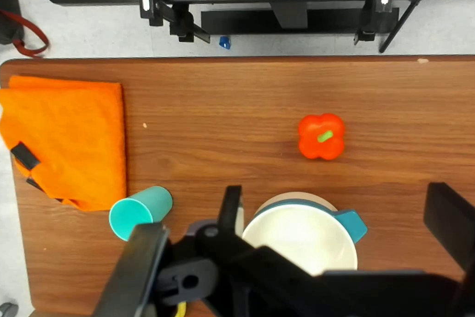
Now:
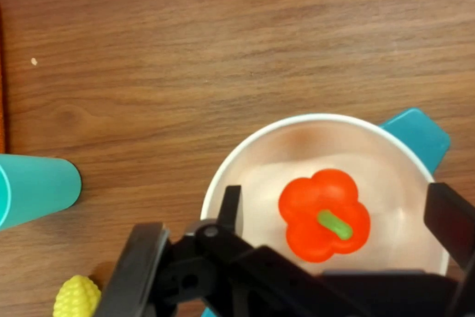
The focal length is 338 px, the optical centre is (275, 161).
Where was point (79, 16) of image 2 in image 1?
[175, 101]
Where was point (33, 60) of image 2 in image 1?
[144, 124]
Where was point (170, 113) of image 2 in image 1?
[229, 169]
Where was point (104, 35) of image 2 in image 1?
[191, 116]
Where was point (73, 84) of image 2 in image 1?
[169, 143]
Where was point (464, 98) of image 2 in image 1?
[400, 186]
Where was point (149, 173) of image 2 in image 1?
[214, 201]
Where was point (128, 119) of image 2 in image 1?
[203, 169]
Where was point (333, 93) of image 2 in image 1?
[327, 172]
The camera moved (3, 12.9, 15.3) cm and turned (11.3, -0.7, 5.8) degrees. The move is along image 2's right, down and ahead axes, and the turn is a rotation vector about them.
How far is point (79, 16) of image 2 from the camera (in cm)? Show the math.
Same point in image 1: (175, 101)
Lens distortion: small
With the camera's turn undone = (175, 101) rotated by (-11.3, 0.7, -5.8) degrees = (179, 178)
Shift in y = 178 - 16 = 162 px
Pixels from centre = 178 - 161 = 17 px
Depth = (focal length × move down - pixels from centre × move ahead) / shift = (338 × 12.9 - 17 × 15.3) / 162 = (4360.2 - 260.1) / 162 = 4100.1 / 162 = 25.3 cm
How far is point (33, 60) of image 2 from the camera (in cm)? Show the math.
Same point in image 1: (144, 124)
Lens distortion: small
With the camera's turn undone = (144, 124) rotated by (-11.3, 0.7, -5.8) degrees = (149, 204)
Shift in y = 204 - 60 = 144 px
Pixels from centre = 204 - 161 = 43 px
Depth = (focal length × move down - pixels from centre × move ahead) / shift = (338 × 12.9 - 43 × 15.3) / 144 = (4360.2 - 657.9) / 144 = 3702.3 / 144 = 25.7 cm
